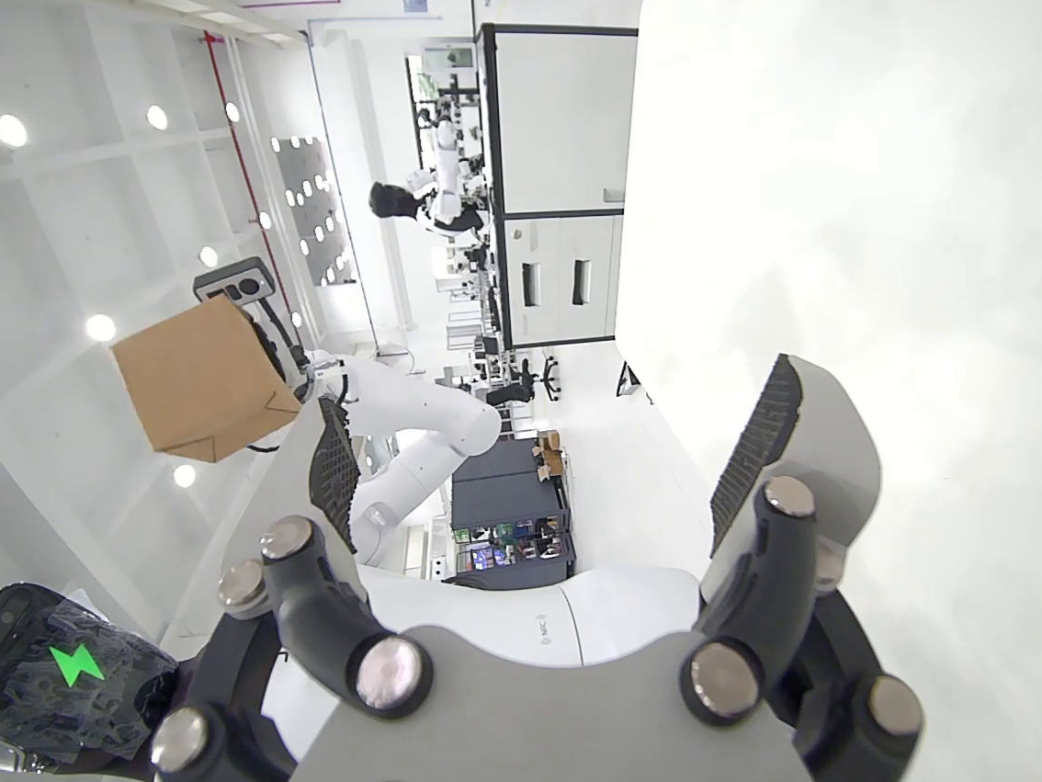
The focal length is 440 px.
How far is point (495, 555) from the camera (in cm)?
552.8
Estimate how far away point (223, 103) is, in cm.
547.3
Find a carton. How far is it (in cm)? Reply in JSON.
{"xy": [204, 380], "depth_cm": 27.9}
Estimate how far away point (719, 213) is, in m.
0.500
